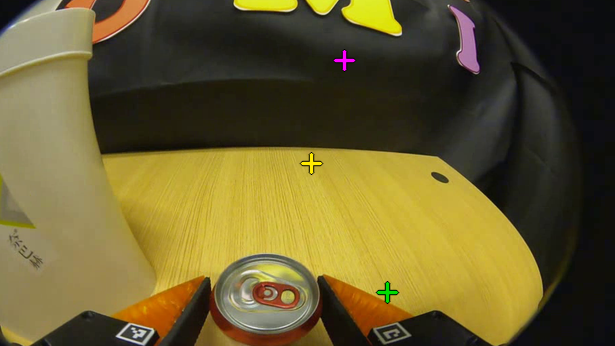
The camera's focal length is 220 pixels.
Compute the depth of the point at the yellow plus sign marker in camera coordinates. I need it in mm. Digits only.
450
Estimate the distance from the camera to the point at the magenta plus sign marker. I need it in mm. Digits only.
376
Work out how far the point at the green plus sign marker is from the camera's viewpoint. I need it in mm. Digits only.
196
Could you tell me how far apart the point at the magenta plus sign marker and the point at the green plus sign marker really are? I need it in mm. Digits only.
437
